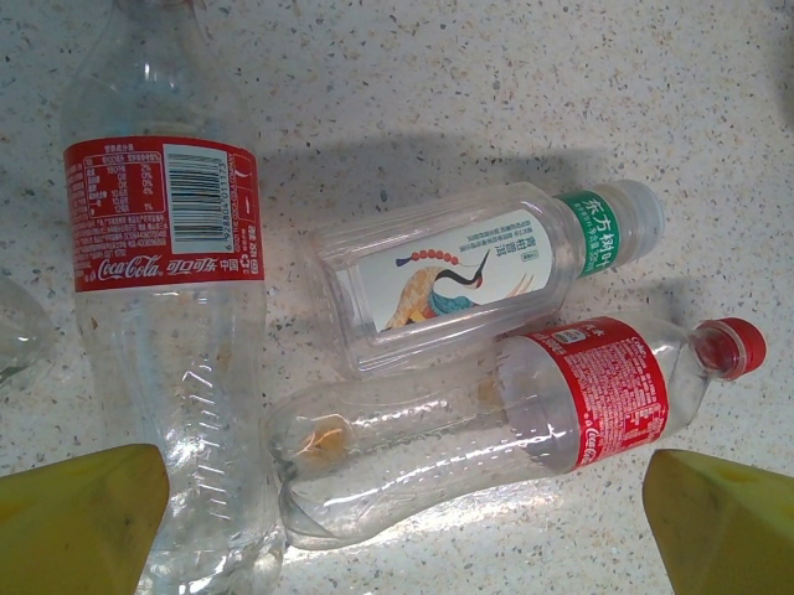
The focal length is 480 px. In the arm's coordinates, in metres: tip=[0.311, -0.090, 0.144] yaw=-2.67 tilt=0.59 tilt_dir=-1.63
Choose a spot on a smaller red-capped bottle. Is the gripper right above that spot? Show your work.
Smaller red-capped bottle: pixel (496, 434)
Where the gripper would land: (313, 382)
Error right in the image ≈ 0.066 m
Error up in the image ≈ -0.017 m
Image right, in the arm's axes = (cos(yaw), sin(yaw)) = (cos(-2.67), sin(-2.67)) = (-0.891, -0.454)
Image up, in the arm's axes = (-sin(yaw), cos(yaw)) = (0.454, -0.891)
Move = error right * image right + error up * image up = 0.066 * (-0.891, -0.454) + (-0.017) * (0.454, -0.891) = (-0.067, -0.015) m
Goal = tip + move = (0.311, -0.090) + (-0.067, -0.015) = (0.244, -0.105) m
Distance to move = sqrt((-0.067)^2 + (-0.015)^2) = 0.069 m
Lined up (within 0.02 m)? 0.069 >= 0.02, so no
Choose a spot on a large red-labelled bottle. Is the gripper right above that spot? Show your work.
Large red-labelled bottle: pixel (161, 310)
Where the gripper would land: (313, 382)
Error right in the image ≈ -0.053 m
Error up in the image ≈ 0.032 m
Image right, in the arm's axes = (cos(yaw), sin(yaw)) = (cos(-2.67), sin(-2.67)) = (-0.891, -0.454)
Image up, in the arm's axes = (-sin(yaw), cos(yaw)) = (0.454, -0.891)
Move = error right * image right + error up * image up = -0.053 * (-0.891, -0.454) + 0.032 * (0.454, -0.891) = (0.062, -0.004) m
Goal = tip + move = (0.311, -0.090) + (0.062, -0.004) = (0.373, -0.094) m
Distance to move = sqrt(0.062^2 + (-0.004)^2) = 0.062 m
Lined up (within 0.02 m)? 0.062 >= 0.02, so no
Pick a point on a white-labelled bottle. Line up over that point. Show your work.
White-labelled bottle: pixel (484, 273)
Where the gripper would land: (313, 382)
Error right in the image ≈ 0.056 m
Error up in the image ≈ 0.046 m
Image right, in the arm's axes = (cos(yaw), sin(yaw)) = (cos(-2.67), sin(-2.67)) = (-0.891, -0.454)
Image up, in the arm's axes = (-sin(yaw), cos(yaw)) = (0.454, -0.891)
Move = error right * image right + error up * image up = 0.056 * (-0.891, -0.454) + 0.046 * (0.454, -0.891) = (-0.029, -0.066) m
Goal = tip + move = (0.311, -0.090) + (-0.029, -0.066) = (0.282, -0.156) m
Distance to move = sqrt((-0.029)^2 + (-0.066)^2) = 0.072 m
Lined up already (within 0.02 m)? 0.072 >= 0.02, so no
